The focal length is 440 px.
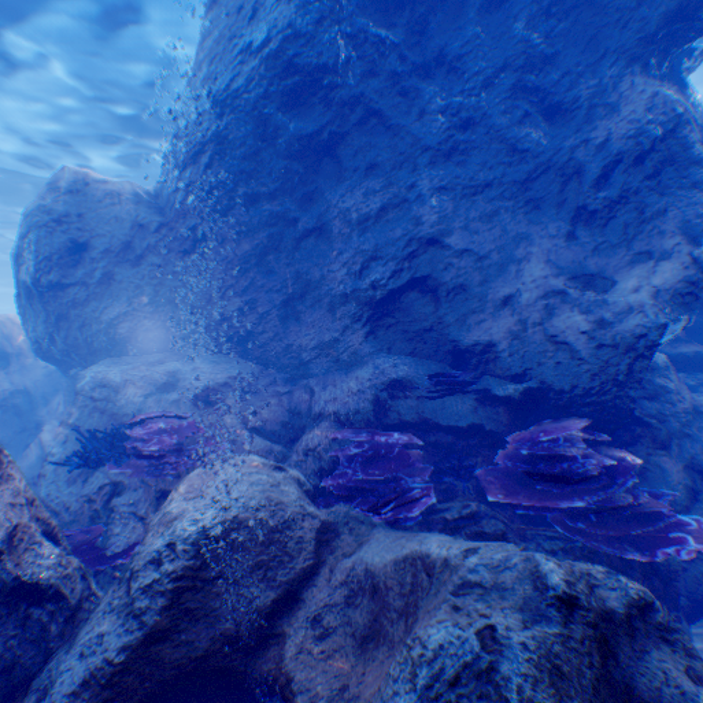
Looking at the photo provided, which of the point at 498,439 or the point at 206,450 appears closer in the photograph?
the point at 206,450

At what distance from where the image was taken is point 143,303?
7581mm

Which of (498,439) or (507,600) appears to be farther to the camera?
(498,439)

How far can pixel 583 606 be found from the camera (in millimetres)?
2740

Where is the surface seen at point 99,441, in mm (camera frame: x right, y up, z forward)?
(-3496, -1254, 5872)

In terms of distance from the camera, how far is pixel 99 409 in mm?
6802

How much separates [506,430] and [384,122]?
16.6 ft

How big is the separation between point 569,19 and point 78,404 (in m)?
9.63

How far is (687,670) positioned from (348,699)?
88.2 inches

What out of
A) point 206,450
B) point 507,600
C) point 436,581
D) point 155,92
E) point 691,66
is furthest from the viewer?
point 155,92

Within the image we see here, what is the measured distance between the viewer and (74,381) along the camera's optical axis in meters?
8.95

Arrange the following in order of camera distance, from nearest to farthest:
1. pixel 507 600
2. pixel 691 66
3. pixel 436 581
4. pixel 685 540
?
pixel 507 600 → pixel 436 581 → pixel 685 540 → pixel 691 66

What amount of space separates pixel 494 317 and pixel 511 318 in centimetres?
27

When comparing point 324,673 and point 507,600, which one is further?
point 324,673

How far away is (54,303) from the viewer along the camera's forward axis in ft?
26.0

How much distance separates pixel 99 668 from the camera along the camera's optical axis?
2935 millimetres

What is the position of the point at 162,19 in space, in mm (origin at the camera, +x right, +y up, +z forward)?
(-4505, 7857, 10352)

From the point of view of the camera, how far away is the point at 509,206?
7.06 metres

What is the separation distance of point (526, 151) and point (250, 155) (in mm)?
4357

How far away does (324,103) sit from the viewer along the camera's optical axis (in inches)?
273

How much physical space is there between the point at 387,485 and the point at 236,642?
221cm

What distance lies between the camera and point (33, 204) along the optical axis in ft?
25.4

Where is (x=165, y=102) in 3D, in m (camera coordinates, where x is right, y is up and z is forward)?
(-5.79, 7.70, 13.44)
